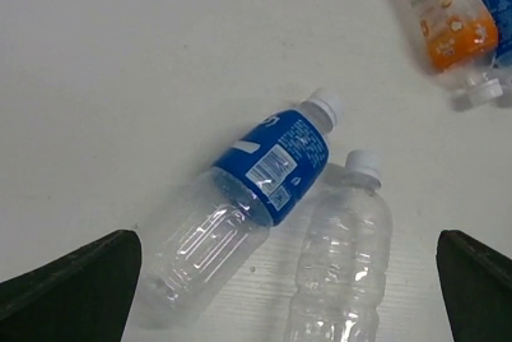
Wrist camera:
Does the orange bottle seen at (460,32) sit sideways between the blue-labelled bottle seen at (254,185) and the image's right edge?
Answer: yes
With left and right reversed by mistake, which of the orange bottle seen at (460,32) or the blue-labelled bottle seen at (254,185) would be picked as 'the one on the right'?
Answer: the blue-labelled bottle
